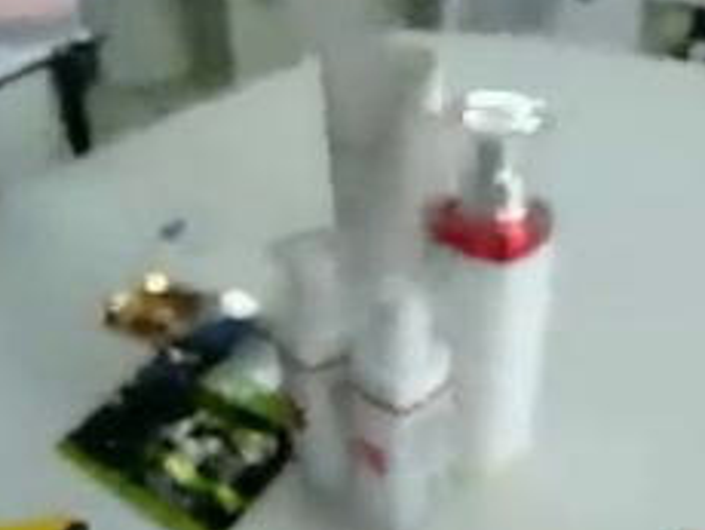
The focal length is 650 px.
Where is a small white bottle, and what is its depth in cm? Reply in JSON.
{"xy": [400, 363], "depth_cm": 20.9}
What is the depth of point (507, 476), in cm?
27.7
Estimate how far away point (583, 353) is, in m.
0.352
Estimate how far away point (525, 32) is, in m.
1.909
